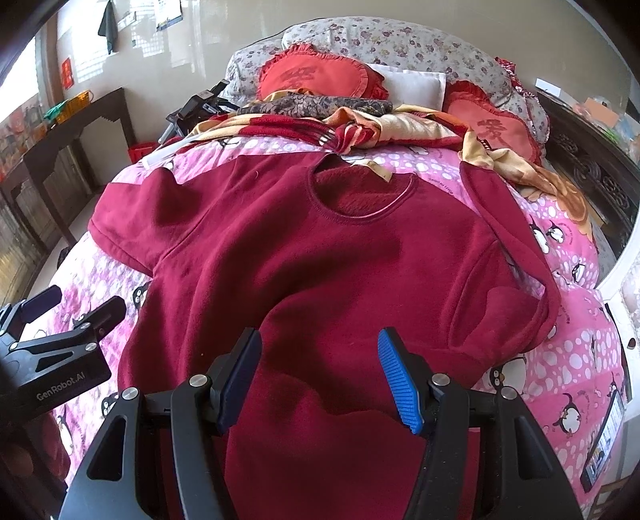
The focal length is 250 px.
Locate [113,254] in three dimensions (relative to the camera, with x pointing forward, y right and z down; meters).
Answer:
(0.229, -0.262, -0.018)

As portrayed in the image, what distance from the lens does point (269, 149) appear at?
31.4 cm

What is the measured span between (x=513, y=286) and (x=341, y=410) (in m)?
0.20

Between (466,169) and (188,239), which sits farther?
(466,169)

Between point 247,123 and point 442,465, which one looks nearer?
point 442,465

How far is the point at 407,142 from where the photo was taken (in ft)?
1.07

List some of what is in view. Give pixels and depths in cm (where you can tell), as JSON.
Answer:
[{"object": "dark red fleece sweater", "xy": [320, 272], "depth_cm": 21.4}, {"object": "crumpled patterned blanket", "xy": [360, 124], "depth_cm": 30.2}, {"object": "floral pillow", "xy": [384, 40]}, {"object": "phone", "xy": [604, 440]}]

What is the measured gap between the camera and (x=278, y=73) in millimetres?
572

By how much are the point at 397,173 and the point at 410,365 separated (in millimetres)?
236

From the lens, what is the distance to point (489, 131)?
550 millimetres

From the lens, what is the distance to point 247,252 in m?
0.20

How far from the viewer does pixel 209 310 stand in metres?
0.17

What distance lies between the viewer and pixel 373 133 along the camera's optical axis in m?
0.30

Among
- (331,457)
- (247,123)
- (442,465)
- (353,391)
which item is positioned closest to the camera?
(442,465)

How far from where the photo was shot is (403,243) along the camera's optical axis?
224mm

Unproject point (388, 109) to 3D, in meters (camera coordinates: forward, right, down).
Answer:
(0.342, 0.114, -0.269)

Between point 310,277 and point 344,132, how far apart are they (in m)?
0.22

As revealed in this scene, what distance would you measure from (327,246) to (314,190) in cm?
5.8
